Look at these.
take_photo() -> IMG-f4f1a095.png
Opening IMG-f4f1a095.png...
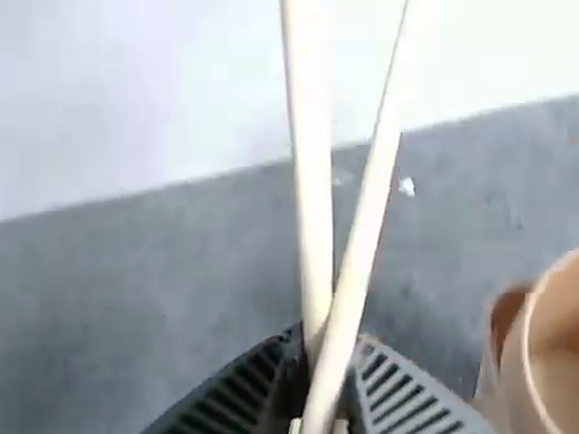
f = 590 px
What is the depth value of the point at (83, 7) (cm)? About 34.3 cm.
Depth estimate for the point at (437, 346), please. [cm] About 34.5 cm.
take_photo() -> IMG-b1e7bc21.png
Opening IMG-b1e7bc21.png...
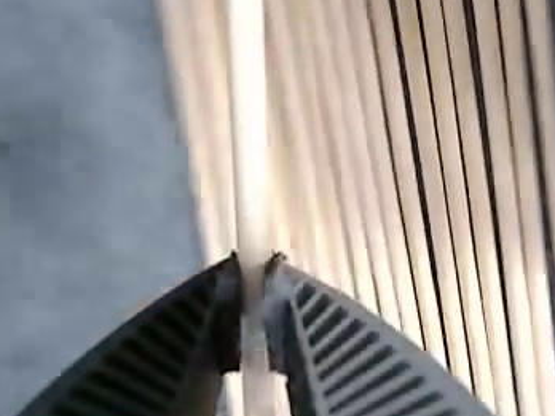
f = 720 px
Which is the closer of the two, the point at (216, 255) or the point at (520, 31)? The point at (520, 31).
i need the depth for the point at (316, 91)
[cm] About 21.3 cm.
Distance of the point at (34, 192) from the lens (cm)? About 23.9 cm.
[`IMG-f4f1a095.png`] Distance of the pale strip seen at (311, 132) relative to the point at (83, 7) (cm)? About 27.6 cm.
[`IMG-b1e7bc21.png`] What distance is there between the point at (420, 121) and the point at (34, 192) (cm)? About 12.7 cm.
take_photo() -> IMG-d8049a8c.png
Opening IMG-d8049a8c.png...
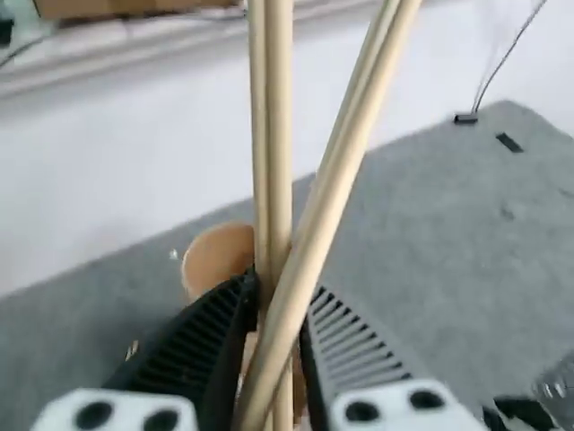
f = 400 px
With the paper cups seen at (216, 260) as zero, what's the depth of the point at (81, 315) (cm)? About 17.1 cm.
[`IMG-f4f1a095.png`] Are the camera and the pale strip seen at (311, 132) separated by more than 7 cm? Yes.
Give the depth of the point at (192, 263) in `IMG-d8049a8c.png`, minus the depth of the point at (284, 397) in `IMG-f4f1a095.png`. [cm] 17.3 cm.
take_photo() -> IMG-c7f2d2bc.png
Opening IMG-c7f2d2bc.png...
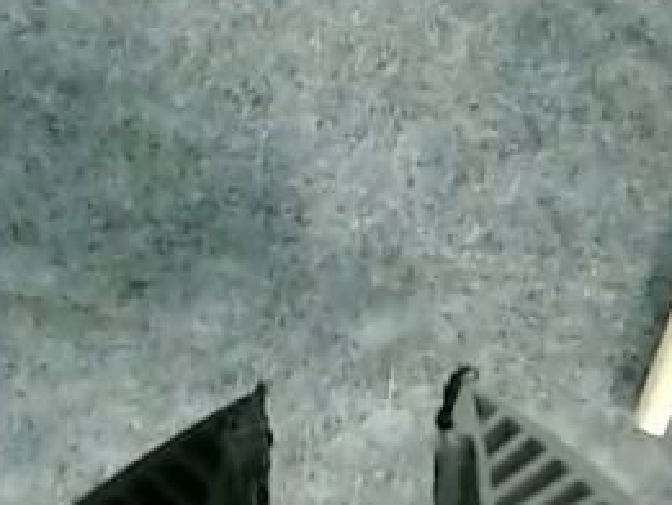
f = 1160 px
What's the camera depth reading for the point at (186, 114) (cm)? About 15.2 cm.
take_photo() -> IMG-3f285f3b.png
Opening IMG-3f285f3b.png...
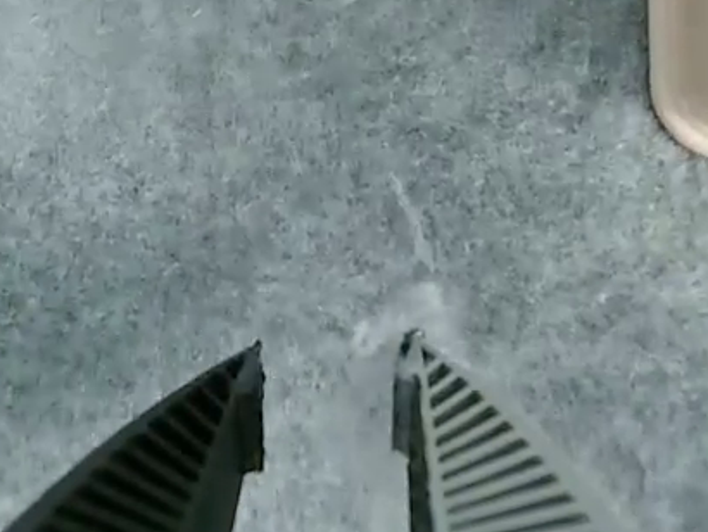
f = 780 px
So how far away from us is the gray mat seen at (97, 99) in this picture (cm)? About 18.1 cm.
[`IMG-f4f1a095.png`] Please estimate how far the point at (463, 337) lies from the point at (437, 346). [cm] About 1.7 cm.
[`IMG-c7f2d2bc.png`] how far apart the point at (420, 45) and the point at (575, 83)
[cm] About 2.0 cm.
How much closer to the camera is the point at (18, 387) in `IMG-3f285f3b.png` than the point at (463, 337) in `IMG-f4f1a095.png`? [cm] 17.0 cm.
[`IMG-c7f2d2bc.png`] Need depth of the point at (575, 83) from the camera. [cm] About 14.7 cm.
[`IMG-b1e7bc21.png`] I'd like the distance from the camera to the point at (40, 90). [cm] About 23.0 cm.
